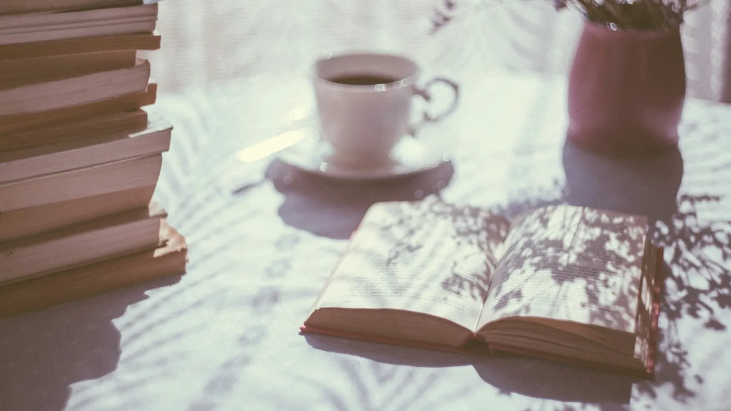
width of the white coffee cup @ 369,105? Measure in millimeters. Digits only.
116
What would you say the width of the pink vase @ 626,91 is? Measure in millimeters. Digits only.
105
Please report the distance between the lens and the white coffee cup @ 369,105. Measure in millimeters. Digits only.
931
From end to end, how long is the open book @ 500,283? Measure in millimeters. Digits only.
224
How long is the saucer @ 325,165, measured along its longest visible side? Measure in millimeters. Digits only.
145
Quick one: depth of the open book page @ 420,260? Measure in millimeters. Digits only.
797
